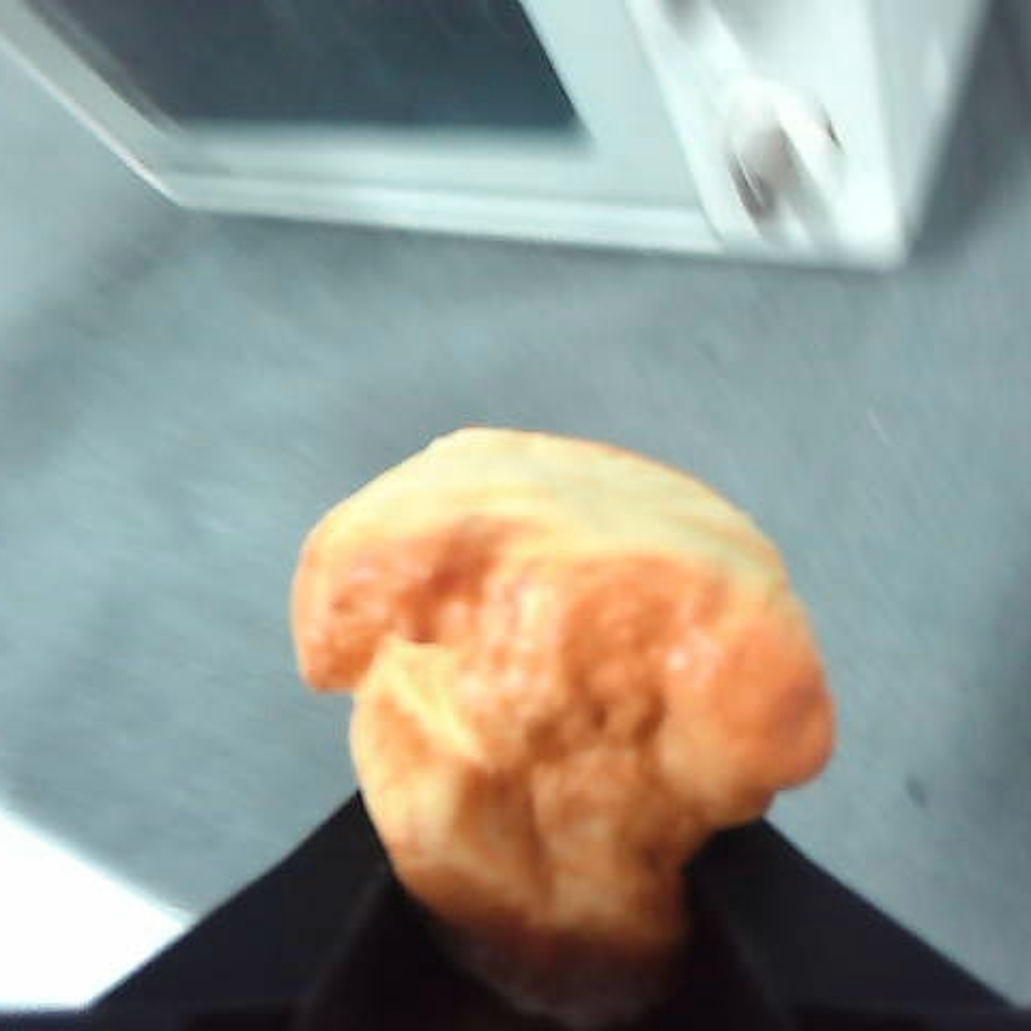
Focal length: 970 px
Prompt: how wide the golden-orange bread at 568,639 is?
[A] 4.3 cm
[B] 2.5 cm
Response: A

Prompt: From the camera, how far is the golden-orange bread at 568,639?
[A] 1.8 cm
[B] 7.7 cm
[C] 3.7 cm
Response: B

